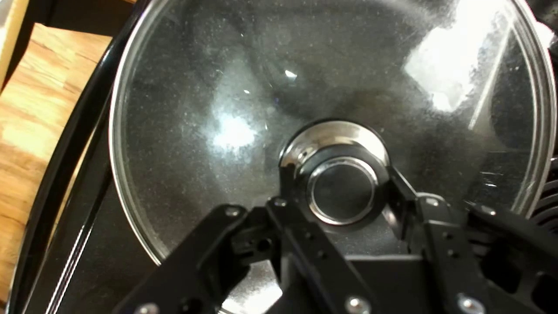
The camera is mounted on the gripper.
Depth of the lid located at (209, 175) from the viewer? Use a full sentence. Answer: The z-distance from the camera to the lid located at (209, 175) is 23 centimeters.
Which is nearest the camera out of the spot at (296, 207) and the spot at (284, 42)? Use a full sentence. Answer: Weighing the spot at (296, 207) against the spot at (284, 42) for camera distance, the nearer is the spot at (296, 207).
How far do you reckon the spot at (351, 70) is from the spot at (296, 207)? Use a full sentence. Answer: A string stretched from the spot at (351, 70) to the spot at (296, 207) would measure 12 centimeters.
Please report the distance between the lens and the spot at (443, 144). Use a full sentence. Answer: The spot at (443, 144) is at a depth of 21 centimeters.
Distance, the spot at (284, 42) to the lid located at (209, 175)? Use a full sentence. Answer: As the crow flies, the spot at (284, 42) to the lid located at (209, 175) is 10 centimeters.
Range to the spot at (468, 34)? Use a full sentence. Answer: The spot at (468, 34) lies at roughly 19 centimeters from the camera.
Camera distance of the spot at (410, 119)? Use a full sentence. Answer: Looking through the camera, the spot at (410, 119) is about 21 centimeters away.
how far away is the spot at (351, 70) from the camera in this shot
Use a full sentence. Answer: The distance from the camera to the spot at (351, 70) is 21 centimeters.
